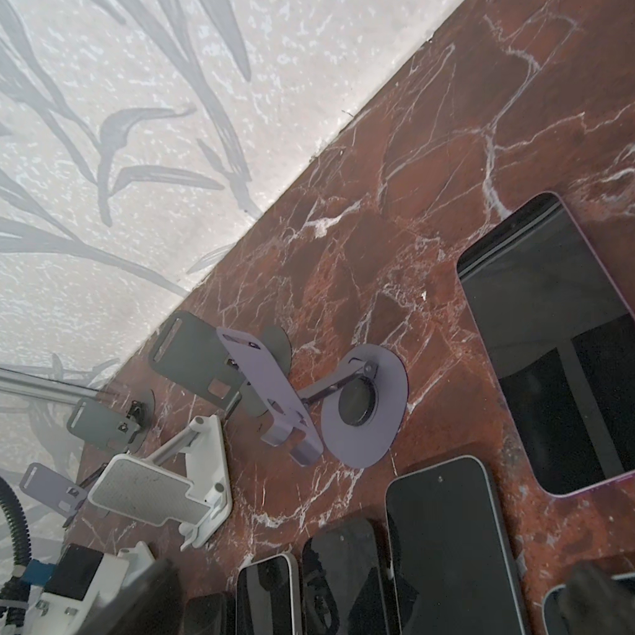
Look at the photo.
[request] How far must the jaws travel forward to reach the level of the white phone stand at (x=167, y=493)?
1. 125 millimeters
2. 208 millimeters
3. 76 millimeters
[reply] 2. 208 millimeters
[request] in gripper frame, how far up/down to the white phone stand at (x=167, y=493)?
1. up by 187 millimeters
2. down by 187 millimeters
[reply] 2. down by 187 millimeters
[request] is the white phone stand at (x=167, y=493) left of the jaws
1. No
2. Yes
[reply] 2. Yes
